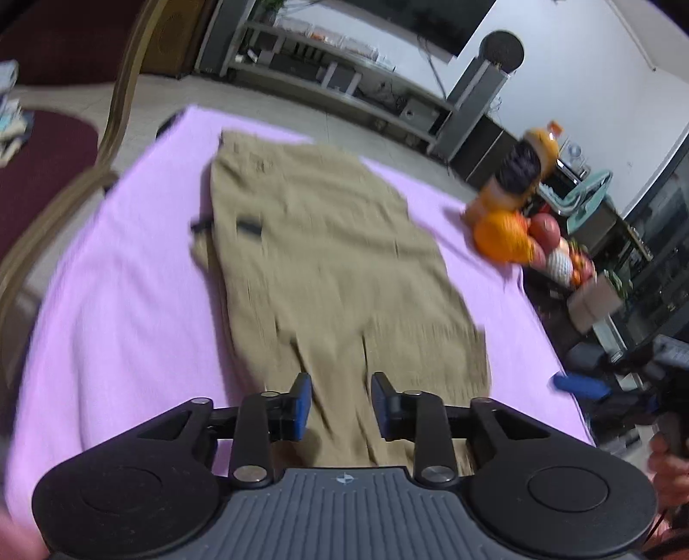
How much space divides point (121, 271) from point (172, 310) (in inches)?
2.65

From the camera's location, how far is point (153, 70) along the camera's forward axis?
4.617ft

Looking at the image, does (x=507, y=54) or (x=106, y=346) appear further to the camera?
(x=507, y=54)

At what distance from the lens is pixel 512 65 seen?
1759 mm

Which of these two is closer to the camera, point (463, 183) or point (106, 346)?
point (106, 346)

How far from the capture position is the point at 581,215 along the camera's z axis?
1.664m

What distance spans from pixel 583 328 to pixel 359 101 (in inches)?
80.91

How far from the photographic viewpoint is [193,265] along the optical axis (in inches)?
11.06

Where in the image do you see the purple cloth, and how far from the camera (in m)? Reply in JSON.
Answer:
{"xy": [121, 276], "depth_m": 0.238}

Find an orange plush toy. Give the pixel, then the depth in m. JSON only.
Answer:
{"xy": [504, 233], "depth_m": 0.520}

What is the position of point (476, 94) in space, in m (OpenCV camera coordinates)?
(0.986, -1.593, 1.915)

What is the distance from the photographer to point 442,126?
2.148m

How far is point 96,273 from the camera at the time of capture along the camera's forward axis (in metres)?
0.225

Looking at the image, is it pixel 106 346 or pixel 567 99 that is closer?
pixel 106 346

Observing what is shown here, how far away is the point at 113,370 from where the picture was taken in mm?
191

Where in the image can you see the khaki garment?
(332,267)

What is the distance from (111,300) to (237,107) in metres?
1.773

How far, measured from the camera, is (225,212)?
1.010ft

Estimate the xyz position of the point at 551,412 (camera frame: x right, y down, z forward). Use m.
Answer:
(0.297, 0.157, 0.376)

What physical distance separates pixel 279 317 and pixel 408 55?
8.243ft
